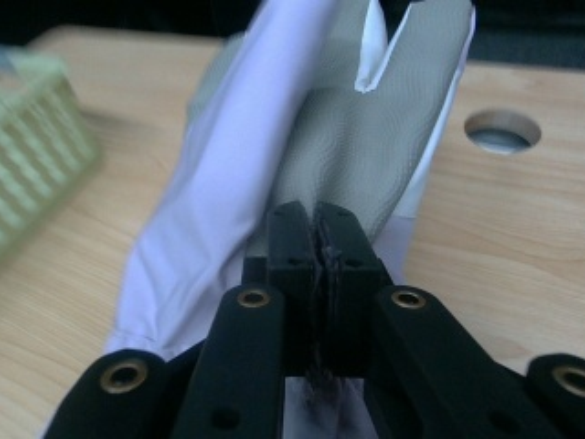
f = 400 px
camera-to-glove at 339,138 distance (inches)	5.6
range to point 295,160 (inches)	5.3
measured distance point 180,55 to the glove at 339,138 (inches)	13.9
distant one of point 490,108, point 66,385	point 490,108
